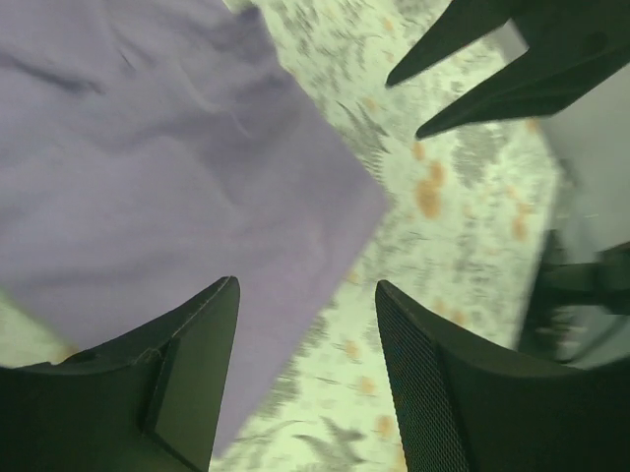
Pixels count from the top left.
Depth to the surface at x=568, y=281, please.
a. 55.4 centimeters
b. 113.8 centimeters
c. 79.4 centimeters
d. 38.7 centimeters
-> a.
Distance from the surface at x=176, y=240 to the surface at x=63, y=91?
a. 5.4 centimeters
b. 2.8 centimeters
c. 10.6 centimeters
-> c.
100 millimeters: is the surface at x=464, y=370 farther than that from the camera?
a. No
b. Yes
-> a.
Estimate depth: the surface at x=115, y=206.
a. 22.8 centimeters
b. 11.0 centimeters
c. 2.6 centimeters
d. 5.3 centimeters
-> a.
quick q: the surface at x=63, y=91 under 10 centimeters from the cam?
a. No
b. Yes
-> a.
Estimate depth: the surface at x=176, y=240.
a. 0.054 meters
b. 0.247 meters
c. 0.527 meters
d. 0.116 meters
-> b.
